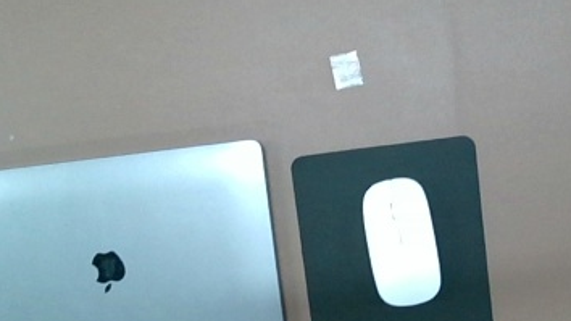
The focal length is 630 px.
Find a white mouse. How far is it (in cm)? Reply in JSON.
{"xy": [402, 244], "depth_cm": 56.2}
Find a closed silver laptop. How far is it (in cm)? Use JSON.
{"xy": [115, 265], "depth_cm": 57.3}
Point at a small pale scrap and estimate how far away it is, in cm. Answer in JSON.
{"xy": [344, 71], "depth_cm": 55.1}
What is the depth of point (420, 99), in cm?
54.9
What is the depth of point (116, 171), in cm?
56.5
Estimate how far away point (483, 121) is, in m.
0.55
